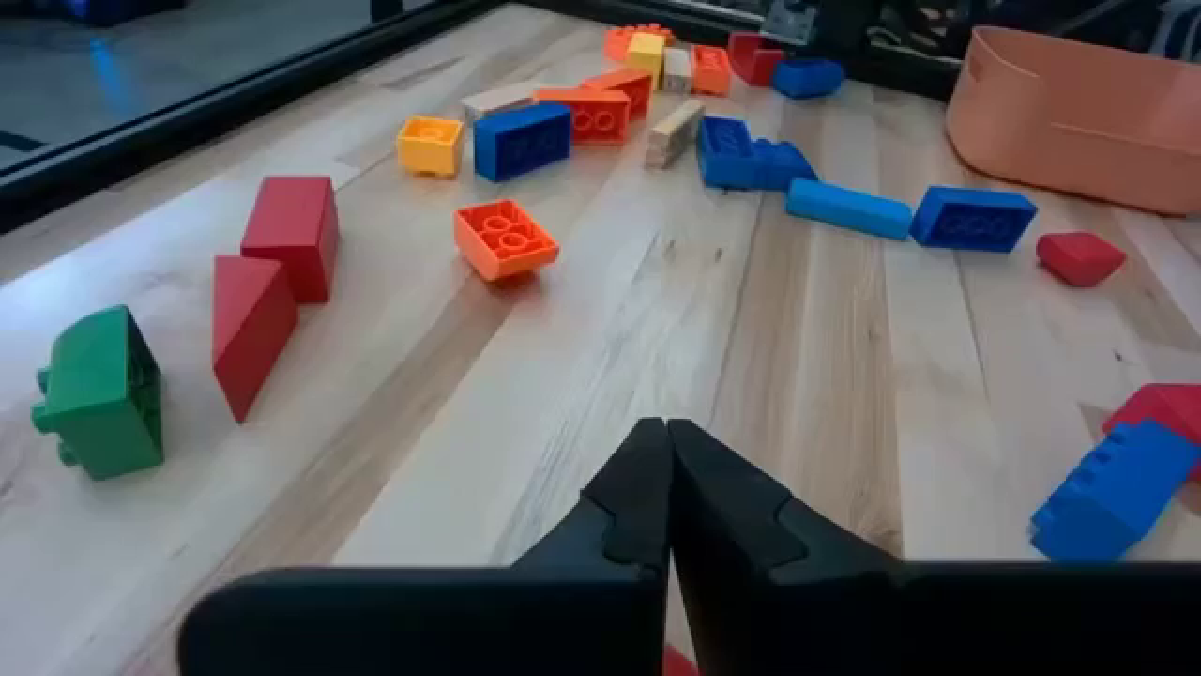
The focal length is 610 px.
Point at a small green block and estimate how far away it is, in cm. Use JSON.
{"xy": [98, 382], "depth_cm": 17.8}
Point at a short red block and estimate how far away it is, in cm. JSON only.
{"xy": [1081, 260], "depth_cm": 34.1}
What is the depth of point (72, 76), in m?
2.243
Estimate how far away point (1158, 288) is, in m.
0.357
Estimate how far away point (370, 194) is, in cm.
32.2
